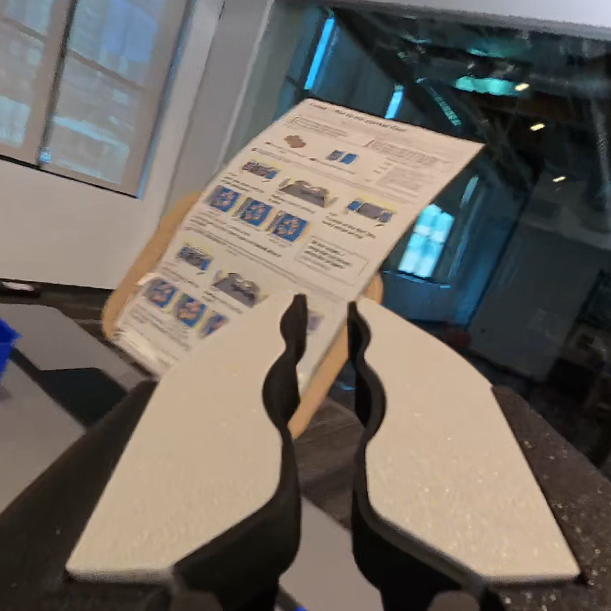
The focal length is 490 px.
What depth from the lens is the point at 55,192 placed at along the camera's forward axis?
323.5cm

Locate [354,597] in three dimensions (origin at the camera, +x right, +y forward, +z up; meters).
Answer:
(0.054, 0.512, -0.319)

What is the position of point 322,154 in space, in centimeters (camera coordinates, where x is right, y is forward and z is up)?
(2.4, 65.1, 19.1)

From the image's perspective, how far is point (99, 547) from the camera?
0.06 m

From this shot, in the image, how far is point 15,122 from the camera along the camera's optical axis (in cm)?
298.2

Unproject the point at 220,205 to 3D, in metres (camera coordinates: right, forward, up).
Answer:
(-0.107, 0.652, 0.126)

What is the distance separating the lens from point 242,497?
7.0 centimetres

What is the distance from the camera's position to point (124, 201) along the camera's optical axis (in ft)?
11.90

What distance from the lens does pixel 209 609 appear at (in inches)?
2.19

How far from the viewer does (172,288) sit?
62.8cm

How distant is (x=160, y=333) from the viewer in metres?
0.60

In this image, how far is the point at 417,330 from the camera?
0.11 m
